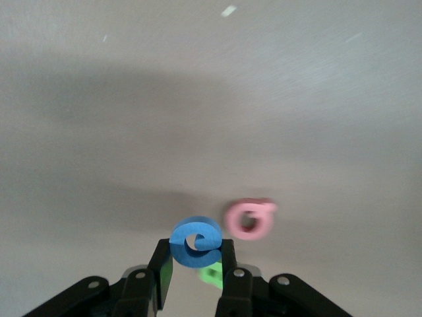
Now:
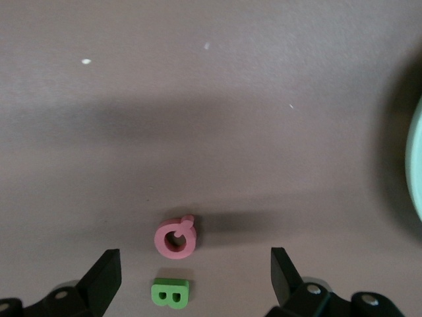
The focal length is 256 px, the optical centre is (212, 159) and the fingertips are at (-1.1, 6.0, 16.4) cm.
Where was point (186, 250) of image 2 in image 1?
[260, 233]
